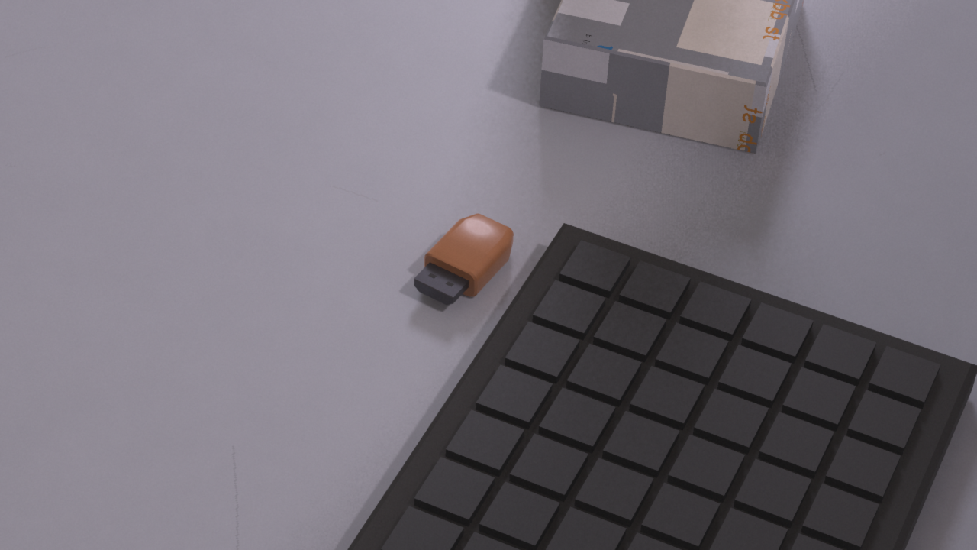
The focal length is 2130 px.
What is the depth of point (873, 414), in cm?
58.8
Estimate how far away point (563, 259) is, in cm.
63.1
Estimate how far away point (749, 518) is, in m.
0.560
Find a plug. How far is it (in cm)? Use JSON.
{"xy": [465, 259], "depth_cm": 63.5}
